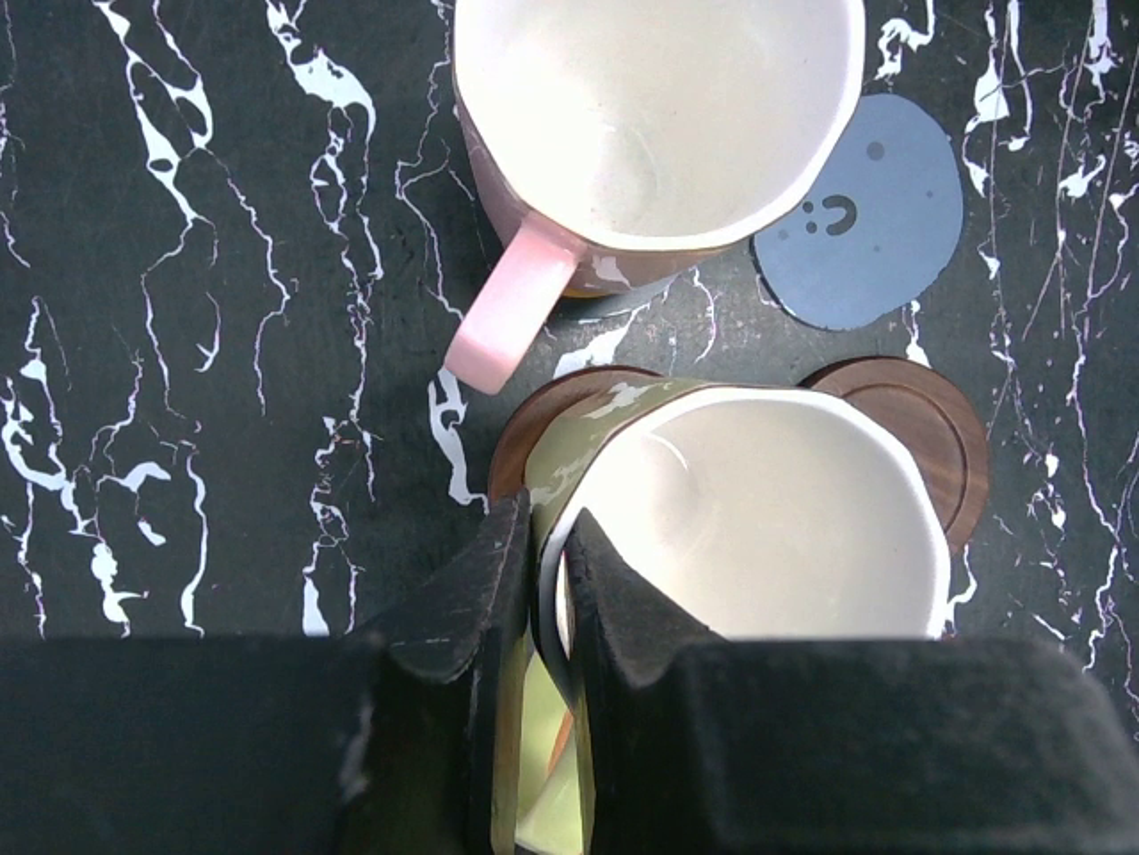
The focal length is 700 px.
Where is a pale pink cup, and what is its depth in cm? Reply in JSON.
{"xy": [591, 155], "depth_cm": 23.0}
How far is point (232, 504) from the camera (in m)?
0.246
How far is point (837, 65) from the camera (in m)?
0.142
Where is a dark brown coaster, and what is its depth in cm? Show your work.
Position in the image: (899, 392)
Edges: (857, 360), (985, 503)
Size in pixels = √((985 - 857)² + (503 - 360)²) = 192 px
Real size ≈ 7.6 cm
Distance from the camera = focal length · real size / size in pixels = 700 · 7.6 / 192 = 27.7 cm
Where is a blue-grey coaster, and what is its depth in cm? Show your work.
Position in the image: (872, 236)
Edges: (798, 318), (943, 130)
Size in pixels = √((943 - 798)² + (318 - 130)²) = 237 px
Real size ≈ 9.0 cm
Distance from the camera = focal length · real size / size in pixels = 700 · 9.0 / 237 = 26.6 cm
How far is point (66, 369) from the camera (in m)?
0.238
